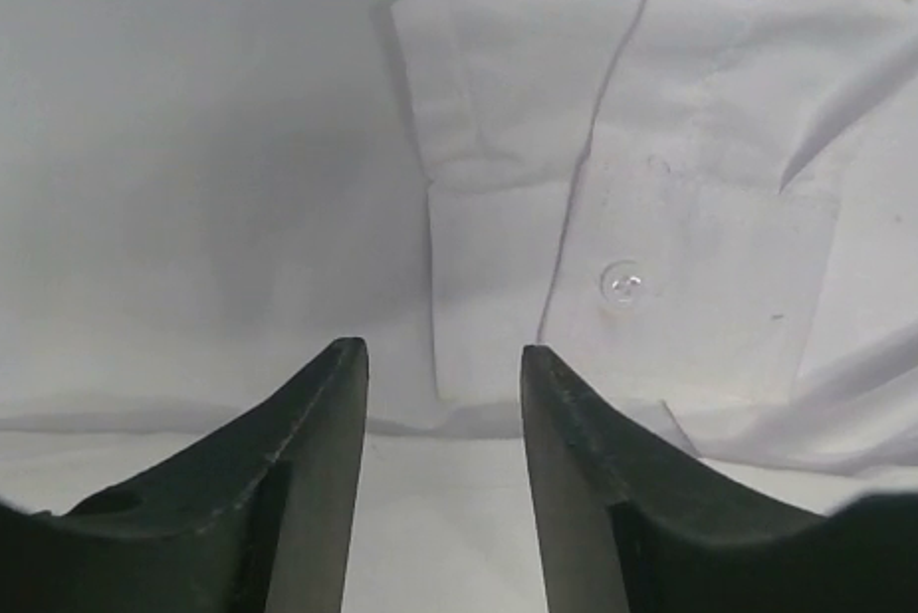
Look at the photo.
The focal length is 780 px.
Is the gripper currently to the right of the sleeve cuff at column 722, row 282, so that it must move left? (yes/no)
No.
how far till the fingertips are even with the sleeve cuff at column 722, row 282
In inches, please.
1.7in.
